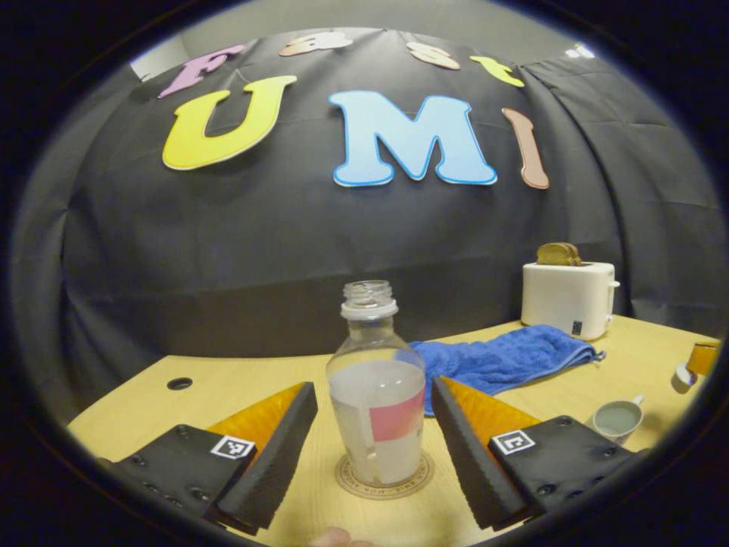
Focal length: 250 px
Tell me the distance from the viewpoint to point (536, 355). 30.4 centimeters
From where this photo was taken, how far away is point (237, 391)? 33.5 centimeters
Quick check: how far is the wooden table seen at (242, 380) from point (194, 176)? 50.1 centimeters
How far back from the lens is the wooden table seen at (242, 380)? 37.8 centimeters
Need depth of point (261, 308) from the camera. 45.2 centimeters
What depth would a depth sensor at the camera report for point (192, 286)? 42.7 centimeters
What's the distance from my viewpoint to point (194, 176)? 40.5 centimeters
